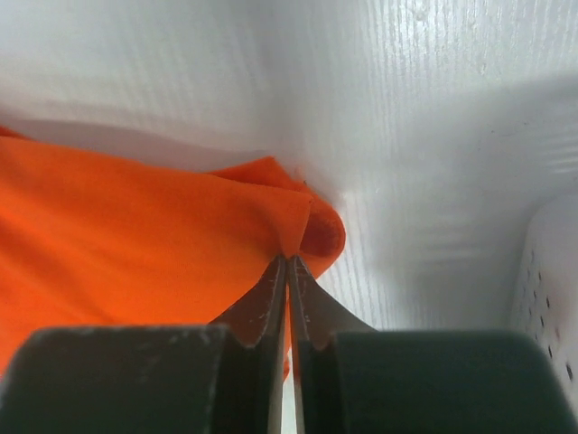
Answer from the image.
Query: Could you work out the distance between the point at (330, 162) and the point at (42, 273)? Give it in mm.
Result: 160
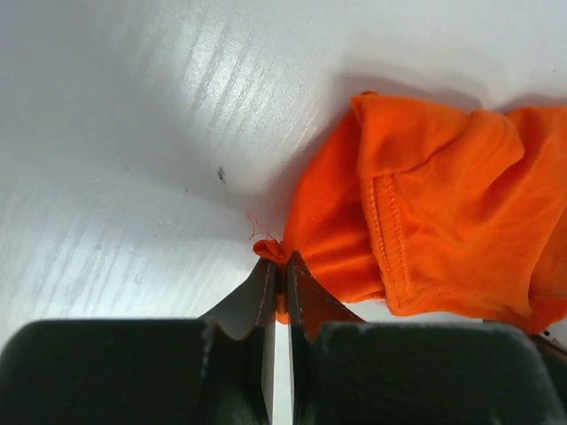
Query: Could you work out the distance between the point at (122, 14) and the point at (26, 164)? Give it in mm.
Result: 51
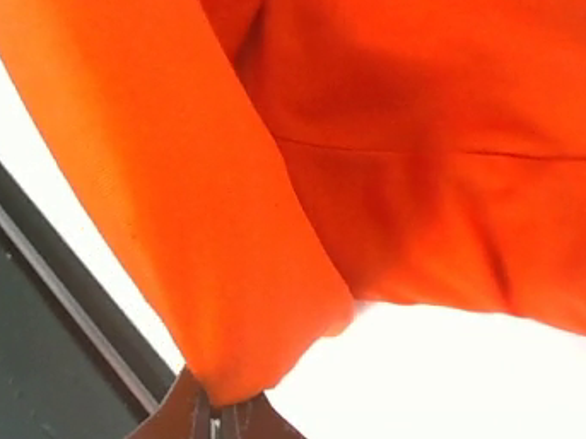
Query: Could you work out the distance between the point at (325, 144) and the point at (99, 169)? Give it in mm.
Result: 145
